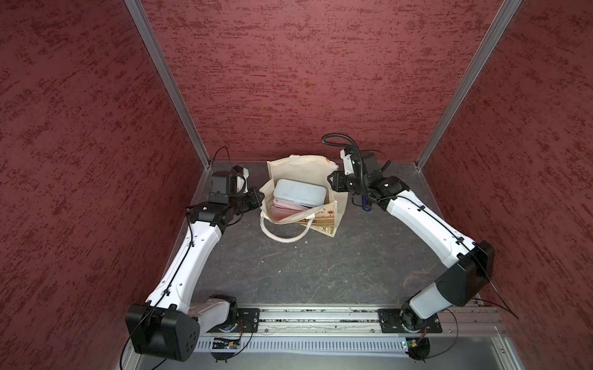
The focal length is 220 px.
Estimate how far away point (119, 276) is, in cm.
68.2
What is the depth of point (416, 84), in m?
0.924
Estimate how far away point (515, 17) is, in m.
0.717
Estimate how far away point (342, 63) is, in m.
0.853
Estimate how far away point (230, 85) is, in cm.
92.6
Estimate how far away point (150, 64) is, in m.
0.819
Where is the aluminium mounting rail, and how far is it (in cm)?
(274, 321), 76.4 cm
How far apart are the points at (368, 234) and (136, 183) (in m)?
0.896
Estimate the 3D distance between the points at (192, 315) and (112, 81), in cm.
68.8
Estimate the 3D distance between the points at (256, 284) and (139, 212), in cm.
47.7
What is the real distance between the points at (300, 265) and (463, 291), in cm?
56.0
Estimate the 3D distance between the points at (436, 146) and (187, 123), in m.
1.219
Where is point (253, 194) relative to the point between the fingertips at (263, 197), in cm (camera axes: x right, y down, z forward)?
-1.3, -1.4, -10.5
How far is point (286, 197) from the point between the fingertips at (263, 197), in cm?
12.2
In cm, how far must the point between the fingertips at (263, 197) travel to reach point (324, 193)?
24.0
